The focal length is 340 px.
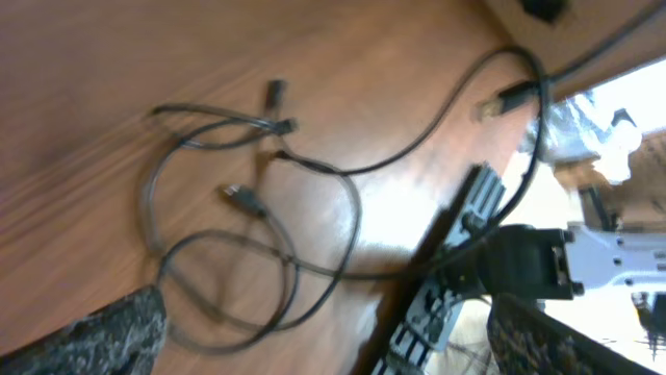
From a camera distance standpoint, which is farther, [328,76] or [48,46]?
[328,76]

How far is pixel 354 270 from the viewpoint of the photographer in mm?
408

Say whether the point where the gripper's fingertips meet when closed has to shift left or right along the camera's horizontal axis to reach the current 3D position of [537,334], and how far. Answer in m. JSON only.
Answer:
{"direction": "right", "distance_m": 0.047}

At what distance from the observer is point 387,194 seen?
0.459 m

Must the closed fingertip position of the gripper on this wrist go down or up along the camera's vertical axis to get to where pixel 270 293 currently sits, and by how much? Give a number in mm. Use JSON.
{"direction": "down", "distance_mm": 76}

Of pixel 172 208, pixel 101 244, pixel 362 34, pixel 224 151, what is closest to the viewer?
pixel 101 244

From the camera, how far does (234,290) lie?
1.108 feet

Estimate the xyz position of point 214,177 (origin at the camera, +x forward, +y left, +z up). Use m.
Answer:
(0.354, 0.125, 0.011)

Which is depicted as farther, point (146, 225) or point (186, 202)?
point (186, 202)

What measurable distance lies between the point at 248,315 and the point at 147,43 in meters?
0.301

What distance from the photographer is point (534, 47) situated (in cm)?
70.8

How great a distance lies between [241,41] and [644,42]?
0.682 meters

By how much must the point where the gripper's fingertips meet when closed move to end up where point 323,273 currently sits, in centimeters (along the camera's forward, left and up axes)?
(29.2, 1.2, -6.4)

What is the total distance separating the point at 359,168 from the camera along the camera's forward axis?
0.446m

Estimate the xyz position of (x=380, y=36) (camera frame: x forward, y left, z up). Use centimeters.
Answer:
(52.3, -7.2, 23.4)

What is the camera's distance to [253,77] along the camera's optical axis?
1.316 feet

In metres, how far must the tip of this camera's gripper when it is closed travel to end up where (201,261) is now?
0.269

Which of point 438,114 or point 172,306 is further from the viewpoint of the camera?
point 438,114

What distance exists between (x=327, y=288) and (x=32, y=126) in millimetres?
319

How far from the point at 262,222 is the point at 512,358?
1.007ft

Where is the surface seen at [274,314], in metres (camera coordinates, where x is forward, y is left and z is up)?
(0.351, 0.062, -0.131)

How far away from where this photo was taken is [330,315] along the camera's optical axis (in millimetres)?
380

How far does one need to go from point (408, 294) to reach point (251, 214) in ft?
0.745

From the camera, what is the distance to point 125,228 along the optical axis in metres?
0.305

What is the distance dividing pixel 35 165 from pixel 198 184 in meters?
0.131

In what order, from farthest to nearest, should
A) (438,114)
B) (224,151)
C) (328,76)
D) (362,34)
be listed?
(438,114)
(362,34)
(328,76)
(224,151)

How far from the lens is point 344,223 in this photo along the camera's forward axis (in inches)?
16.39
